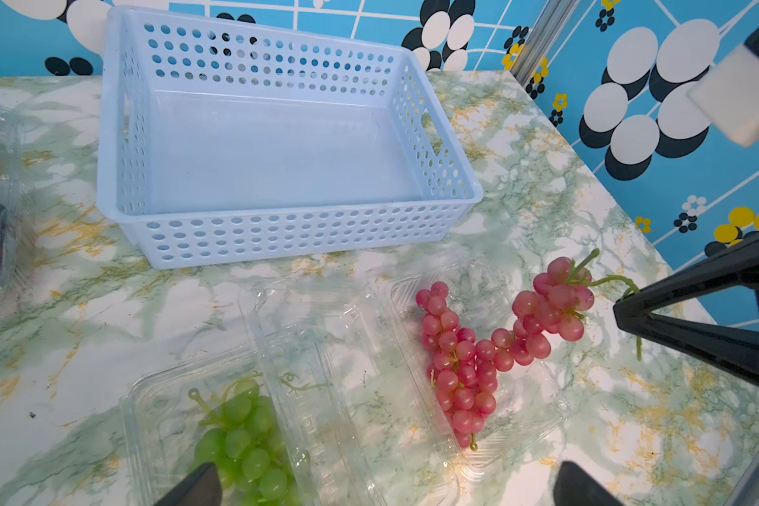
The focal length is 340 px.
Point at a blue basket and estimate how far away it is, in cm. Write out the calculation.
Pixel: (277, 238)
Opposite edges: (100, 135), (465, 155)
Size in the image = √((465 - 100)² + (155 - 135)²) = 366 px
Actual size ≈ 34.7 cm
Depth = focal length × actual size / size in the image = 340 × 34.7 / 366 = 32.2 cm
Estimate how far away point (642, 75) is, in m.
0.59
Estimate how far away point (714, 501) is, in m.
0.38
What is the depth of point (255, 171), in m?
0.40
